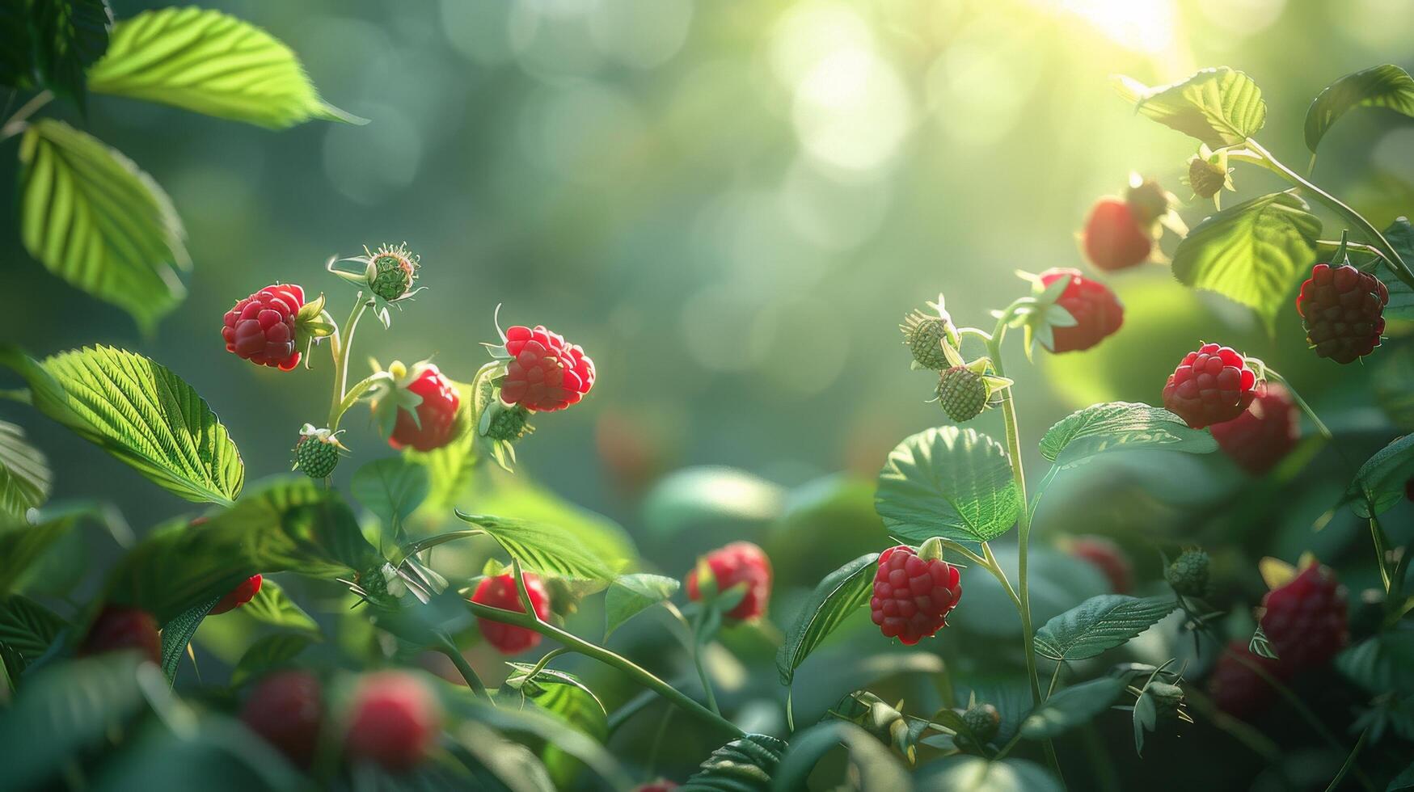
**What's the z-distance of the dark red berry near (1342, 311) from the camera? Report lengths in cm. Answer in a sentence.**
It's roughly 21.5 cm from the lens.

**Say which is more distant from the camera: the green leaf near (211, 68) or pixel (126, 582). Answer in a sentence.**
The green leaf near (211, 68) is further away.

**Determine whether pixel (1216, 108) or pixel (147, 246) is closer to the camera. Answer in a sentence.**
I'd say pixel (147, 246).

